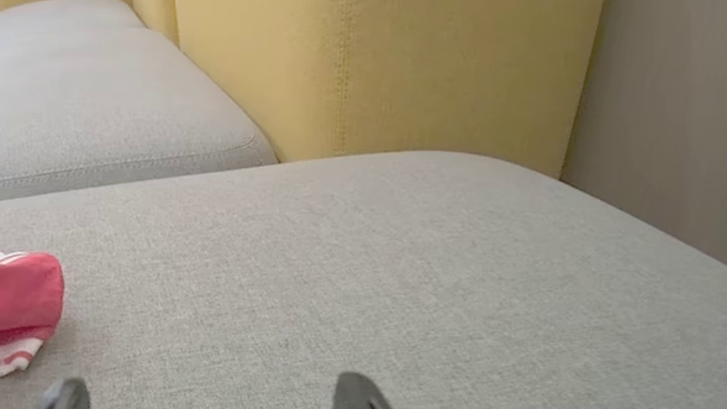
Depth-wise, which is further back, the point at (612, 229) or the point at (506, 109)?

the point at (506, 109)

How far does the camera sit from the yellow backrest at pixel (375, 1)?

663 millimetres

Please determine how far apart the yellow backrest at pixel (375, 1) and the point at (401, 328) are.

443 millimetres

Kindly provide the distance between the point at (8, 174) and the point at (465, 43).

502 millimetres

For the point at (465, 43) and the point at (401, 328), which is farther from the camera?

the point at (465, 43)

closer one? the point at (8, 174) / the point at (299, 370)

the point at (299, 370)

Estimate the camera's range to the point at (685, 15).

699 millimetres

